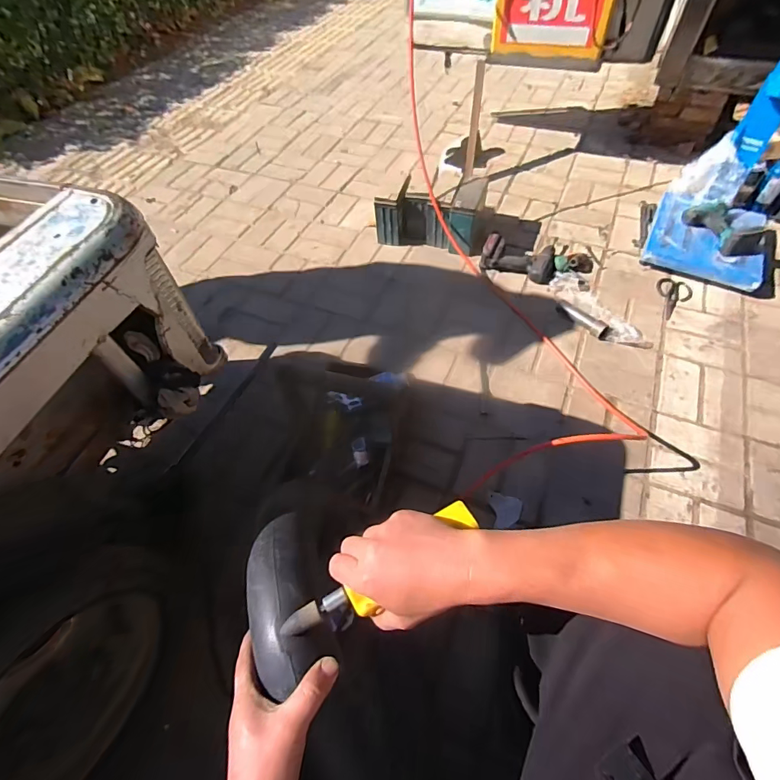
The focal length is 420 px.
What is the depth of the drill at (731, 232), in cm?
124.0
